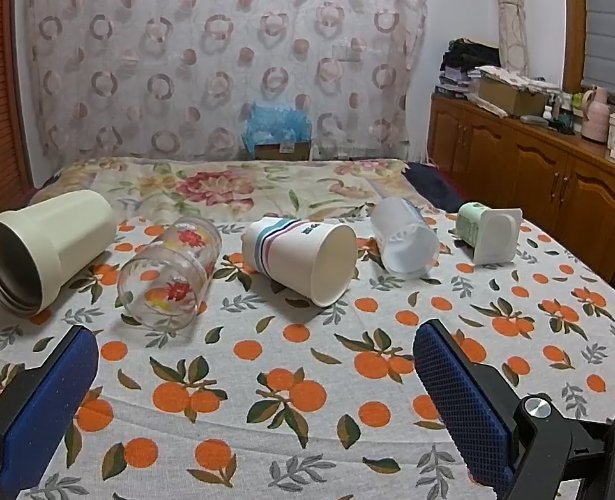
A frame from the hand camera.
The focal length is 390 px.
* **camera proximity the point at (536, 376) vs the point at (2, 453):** The point at (2, 453).
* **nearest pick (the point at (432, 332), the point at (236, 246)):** The point at (432, 332).
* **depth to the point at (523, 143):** 1556 millimeters.
